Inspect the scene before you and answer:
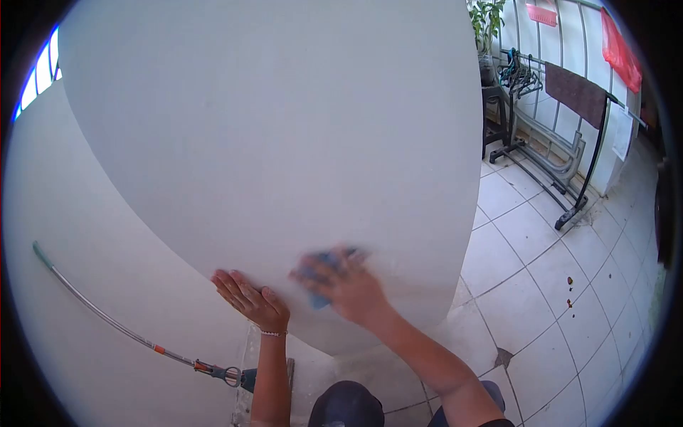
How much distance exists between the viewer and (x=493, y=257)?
784mm

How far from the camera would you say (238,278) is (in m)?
0.288

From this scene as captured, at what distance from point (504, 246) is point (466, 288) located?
0.951 ft

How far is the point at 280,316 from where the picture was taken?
34.2cm

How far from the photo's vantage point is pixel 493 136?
113.5 centimetres

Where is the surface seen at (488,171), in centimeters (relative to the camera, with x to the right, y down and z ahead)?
(96.2, -26.7, 114.3)

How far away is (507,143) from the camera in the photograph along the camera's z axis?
3.973 feet

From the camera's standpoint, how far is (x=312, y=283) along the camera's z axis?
312 mm

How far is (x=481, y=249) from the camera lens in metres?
0.839

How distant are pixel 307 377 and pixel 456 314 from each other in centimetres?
69.1

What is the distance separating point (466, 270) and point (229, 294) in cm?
87.8

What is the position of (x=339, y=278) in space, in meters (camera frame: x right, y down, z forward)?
(0.001, 0.095, 0.312)

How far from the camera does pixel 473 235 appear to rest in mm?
910

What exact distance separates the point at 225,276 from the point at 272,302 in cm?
9.2

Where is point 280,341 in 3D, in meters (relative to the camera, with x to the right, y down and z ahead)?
(-0.110, 0.244, 0.354)

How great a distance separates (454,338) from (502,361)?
8.89 inches

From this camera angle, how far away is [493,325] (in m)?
0.590

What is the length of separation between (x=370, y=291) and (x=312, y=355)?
753 millimetres
